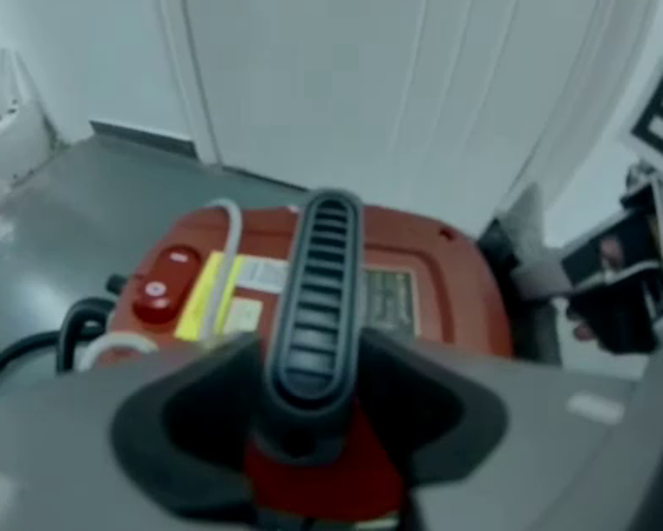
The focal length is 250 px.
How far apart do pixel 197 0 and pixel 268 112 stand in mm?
346

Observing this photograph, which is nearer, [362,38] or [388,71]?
[362,38]

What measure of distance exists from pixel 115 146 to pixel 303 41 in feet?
3.63

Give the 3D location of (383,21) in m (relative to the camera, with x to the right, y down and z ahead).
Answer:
(0.110, -0.441, 0.333)

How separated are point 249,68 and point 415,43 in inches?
15.50

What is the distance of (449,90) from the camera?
0.41m

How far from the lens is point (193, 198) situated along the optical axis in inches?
29.06

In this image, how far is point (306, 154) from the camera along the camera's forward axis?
0.65 meters

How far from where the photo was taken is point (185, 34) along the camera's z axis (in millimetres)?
421

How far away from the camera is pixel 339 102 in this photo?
50.1 centimetres

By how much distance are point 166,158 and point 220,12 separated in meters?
0.65

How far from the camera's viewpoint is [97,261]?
60.7 cm

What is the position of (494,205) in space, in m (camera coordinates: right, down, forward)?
(0.433, -0.140, 0.606)

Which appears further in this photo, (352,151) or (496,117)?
(352,151)

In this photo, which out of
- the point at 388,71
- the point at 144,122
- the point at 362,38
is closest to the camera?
the point at 362,38

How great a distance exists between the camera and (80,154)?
859mm

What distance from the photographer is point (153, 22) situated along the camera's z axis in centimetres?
41.0

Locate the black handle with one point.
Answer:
[318,283]
